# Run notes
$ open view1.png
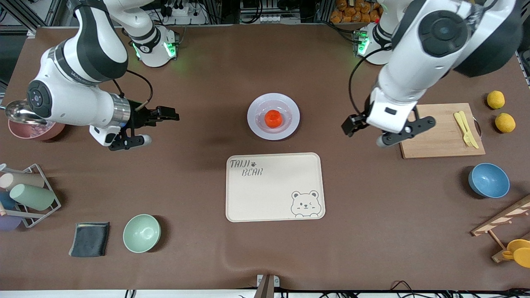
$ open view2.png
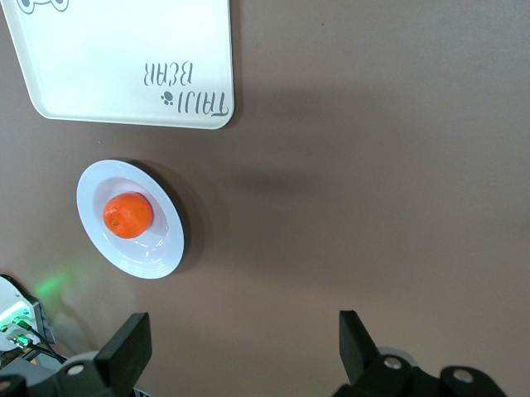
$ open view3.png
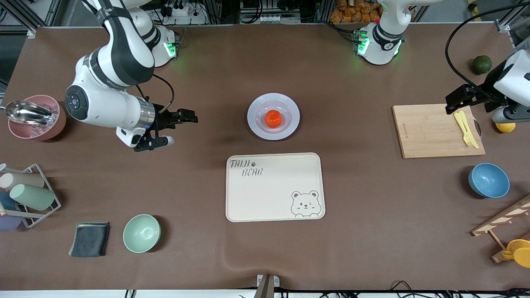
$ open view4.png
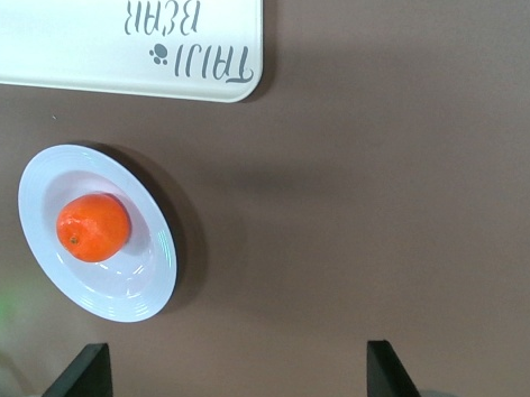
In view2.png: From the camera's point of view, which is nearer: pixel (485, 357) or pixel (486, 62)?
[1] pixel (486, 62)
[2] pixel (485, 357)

1

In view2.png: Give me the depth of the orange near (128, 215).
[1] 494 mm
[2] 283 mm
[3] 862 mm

1

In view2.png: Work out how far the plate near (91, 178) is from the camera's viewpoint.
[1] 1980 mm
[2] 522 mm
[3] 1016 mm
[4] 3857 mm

2

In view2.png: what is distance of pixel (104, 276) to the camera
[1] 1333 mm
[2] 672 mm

2

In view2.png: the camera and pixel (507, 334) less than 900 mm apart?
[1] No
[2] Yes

2

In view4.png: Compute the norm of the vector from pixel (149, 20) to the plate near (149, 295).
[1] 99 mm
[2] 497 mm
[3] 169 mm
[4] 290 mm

4

